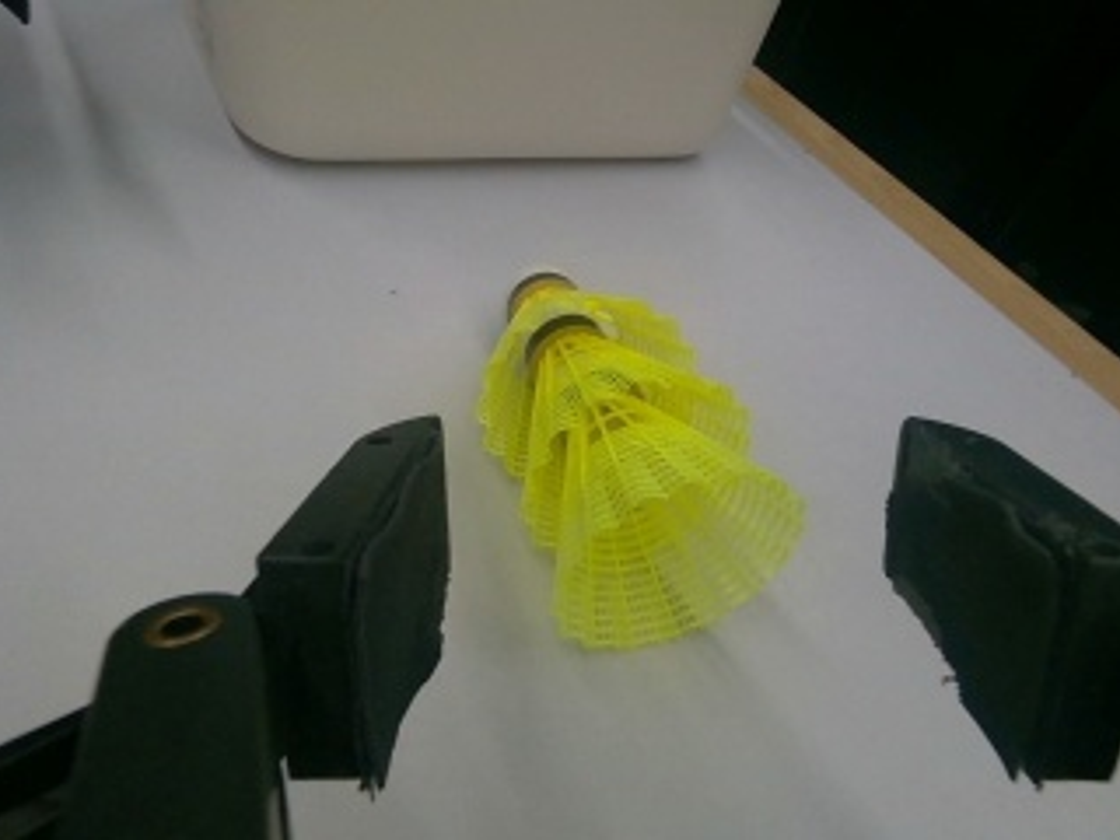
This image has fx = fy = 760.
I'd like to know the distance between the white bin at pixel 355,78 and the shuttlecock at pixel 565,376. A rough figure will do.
About 16 centimetres
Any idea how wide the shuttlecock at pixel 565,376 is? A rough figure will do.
About 6 centimetres
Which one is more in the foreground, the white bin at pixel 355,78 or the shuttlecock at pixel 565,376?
The shuttlecock
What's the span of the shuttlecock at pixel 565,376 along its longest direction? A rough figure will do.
About 10 centimetres
